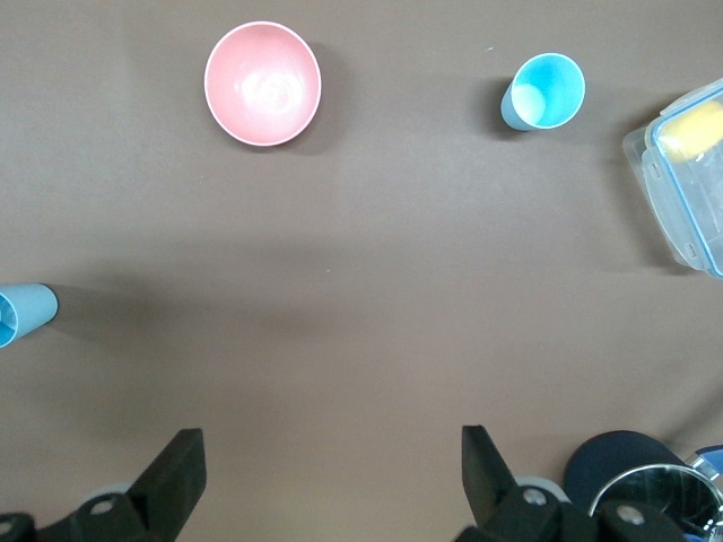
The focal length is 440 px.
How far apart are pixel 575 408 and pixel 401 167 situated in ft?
1.325

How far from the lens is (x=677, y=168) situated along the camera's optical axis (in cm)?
47.4

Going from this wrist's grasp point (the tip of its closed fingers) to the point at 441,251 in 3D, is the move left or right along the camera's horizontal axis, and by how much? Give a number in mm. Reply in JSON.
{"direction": "right", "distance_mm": 110}

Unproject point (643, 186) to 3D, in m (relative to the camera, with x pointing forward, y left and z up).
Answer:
(0.529, -0.341, 0.105)

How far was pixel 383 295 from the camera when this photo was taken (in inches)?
22.74

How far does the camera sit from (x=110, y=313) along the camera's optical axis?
59.8 cm

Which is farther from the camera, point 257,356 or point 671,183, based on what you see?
point 257,356

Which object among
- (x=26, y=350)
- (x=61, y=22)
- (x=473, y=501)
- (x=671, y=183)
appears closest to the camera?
(x=473, y=501)

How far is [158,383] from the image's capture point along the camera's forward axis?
615 mm

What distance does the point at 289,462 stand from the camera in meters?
0.629

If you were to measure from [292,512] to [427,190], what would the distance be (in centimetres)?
50.5

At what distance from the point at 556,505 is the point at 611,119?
553 millimetres

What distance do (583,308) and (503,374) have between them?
136 millimetres

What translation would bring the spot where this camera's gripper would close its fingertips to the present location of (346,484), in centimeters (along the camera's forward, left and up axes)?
(46.9, 1.5, -24.9)

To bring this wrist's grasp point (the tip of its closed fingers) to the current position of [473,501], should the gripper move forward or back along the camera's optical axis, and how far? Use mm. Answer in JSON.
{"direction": "back", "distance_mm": 31}

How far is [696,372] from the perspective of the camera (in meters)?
0.581

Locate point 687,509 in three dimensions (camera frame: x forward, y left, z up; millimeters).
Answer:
(554, -413, -303)

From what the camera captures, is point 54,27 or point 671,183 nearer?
point 671,183

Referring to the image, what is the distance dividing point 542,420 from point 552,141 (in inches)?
14.68

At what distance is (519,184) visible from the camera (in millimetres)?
545

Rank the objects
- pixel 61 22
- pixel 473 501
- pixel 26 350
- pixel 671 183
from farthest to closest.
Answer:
1. pixel 26 350
2. pixel 61 22
3. pixel 671 183
4. pixel 473 501

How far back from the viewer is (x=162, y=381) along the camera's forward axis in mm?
614

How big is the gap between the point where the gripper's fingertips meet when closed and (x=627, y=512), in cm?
9.7

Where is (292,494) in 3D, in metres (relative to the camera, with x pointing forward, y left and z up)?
(0.639, 0.106, -0.325)

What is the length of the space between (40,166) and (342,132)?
1.305 ft

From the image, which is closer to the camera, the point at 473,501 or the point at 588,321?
the point at 473,501

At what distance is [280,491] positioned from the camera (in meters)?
0.639
